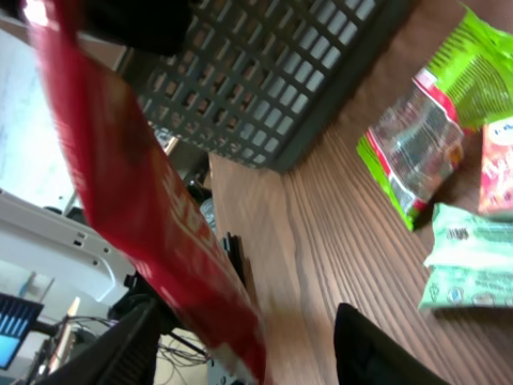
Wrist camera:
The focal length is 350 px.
**which way sideways does the green plastic snack packet @ 493,78 need to go in the picture to line up with the gripper?**
Left.

**i want the basket @ 246,95 where the red sachet @ 141,212 is. how far left/right, up/down and forward/back in camera terms? A rough figure will do.**
Left: 1 inch, down: 5 inches and back: 15 inches.

**The red sachet @ 141,212 stays where it is. Does the green plastic snack packet @ 493,78 need to move up or down in the image to get there?**
Down.

**If the green plastic snack packet @ 493,78 were pushed to the red sachet @ 141,212, would it move closer to the viewer or farther from the viewer?**
Closer.

